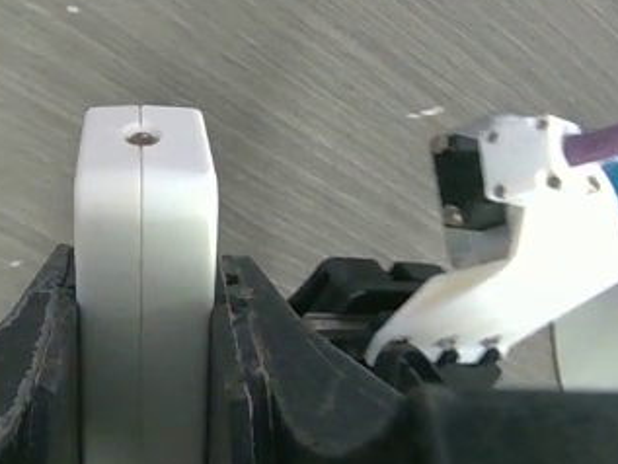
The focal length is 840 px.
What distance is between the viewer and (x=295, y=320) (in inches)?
4.45

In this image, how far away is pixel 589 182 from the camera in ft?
0.770

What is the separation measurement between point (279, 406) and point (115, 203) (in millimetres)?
41

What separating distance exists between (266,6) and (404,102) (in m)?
0.090

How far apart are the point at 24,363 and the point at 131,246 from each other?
0.081ft

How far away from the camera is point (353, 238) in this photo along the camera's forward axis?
1.335 feet

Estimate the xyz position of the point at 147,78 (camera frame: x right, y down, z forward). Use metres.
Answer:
(-0.067, -0.063, 0.339)

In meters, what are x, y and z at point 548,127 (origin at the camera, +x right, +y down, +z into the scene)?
(0.060, -0.027, 0.224)

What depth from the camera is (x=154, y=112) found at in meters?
0.131

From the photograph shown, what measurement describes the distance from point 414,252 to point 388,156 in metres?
0.050

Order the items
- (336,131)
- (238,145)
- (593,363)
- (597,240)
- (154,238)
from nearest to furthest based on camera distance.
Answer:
(154,238) → (597,240) → (238,145) → (336,131) → (593,363)

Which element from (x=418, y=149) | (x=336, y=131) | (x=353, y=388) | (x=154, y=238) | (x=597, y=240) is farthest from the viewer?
(x=418, y=149)

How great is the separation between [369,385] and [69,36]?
0.263 meters

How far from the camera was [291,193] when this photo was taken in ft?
1.261

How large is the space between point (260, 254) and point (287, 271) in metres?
0.017

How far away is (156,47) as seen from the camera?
0.341 metres

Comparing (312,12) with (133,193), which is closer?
(133,193)

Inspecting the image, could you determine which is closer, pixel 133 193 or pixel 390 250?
pixel 133 193

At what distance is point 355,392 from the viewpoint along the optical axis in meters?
0.090

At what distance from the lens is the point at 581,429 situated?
1.47 inches

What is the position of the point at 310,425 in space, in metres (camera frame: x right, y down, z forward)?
(0.000, 0.017, 0.077)

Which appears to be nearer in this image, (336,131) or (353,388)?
(353,388)

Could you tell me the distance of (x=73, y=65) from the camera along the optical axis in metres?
0.319
